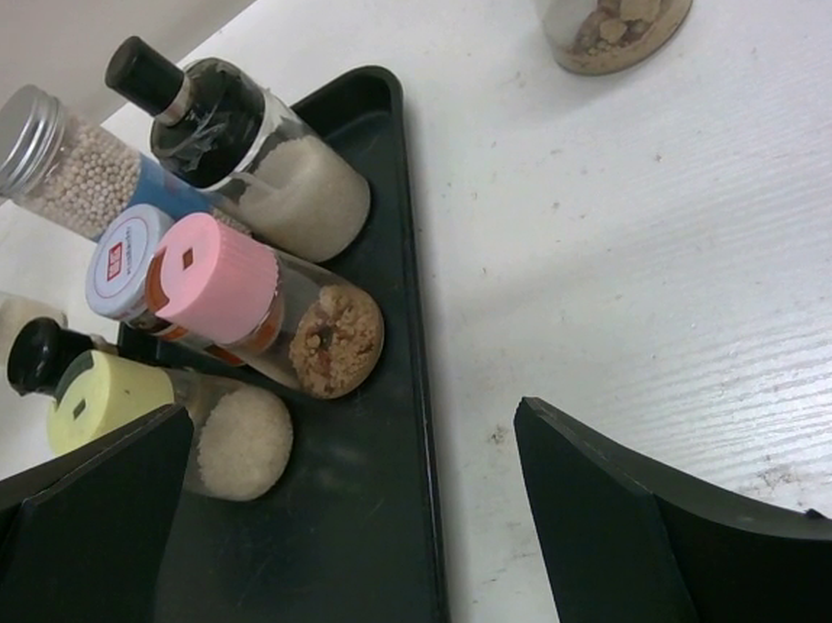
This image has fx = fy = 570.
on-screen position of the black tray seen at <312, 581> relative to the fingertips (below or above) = below
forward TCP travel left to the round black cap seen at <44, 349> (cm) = 10
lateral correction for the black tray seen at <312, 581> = left
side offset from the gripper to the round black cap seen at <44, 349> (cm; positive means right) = -16
